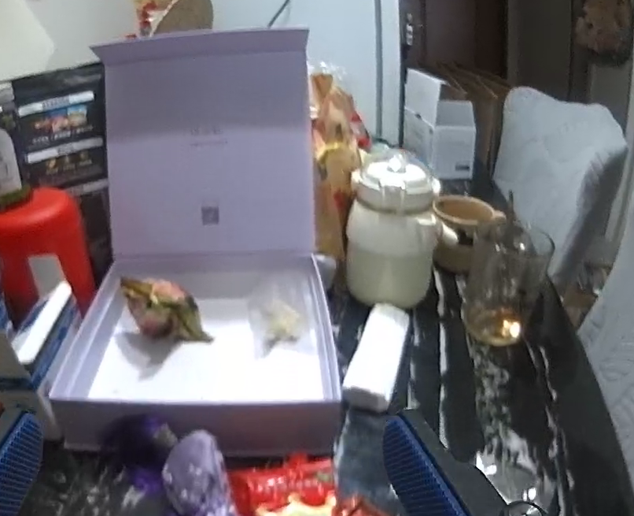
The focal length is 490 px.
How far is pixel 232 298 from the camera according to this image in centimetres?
53.4

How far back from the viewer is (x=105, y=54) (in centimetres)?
44.4

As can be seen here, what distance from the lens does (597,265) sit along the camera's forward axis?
5.633ft

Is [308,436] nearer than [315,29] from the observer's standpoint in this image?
Yes

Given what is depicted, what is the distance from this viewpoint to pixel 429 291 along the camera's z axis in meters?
0.572

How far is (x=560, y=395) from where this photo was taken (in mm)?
417

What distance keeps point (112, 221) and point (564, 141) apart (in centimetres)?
72.3

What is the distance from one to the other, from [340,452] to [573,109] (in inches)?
29.13

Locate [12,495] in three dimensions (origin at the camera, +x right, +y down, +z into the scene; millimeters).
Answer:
(-64, 52, 81)

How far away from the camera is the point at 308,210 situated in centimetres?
51.6

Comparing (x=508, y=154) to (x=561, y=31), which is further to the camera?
(x=561, y=31)

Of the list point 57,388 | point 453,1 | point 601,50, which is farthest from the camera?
point 453,1

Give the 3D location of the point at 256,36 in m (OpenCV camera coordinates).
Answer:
(-0.053, -0.225, 0.455)

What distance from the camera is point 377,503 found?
31.8 cm

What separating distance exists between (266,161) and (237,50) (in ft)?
0.412

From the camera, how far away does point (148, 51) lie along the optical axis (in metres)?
0.457

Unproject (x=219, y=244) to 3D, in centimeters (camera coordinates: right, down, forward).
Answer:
(-10.4, -1.4, 51.1)

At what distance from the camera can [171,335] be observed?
18.27 inches

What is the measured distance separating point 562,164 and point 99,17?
889 mm

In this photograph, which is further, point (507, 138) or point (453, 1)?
point (453, 1)

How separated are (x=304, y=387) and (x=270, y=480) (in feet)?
0.418

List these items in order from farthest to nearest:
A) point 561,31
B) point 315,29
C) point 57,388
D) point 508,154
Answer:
1. point 561,31
2. point 315,29
3. point 508,154
4. point 57,388

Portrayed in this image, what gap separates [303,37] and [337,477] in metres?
0.408
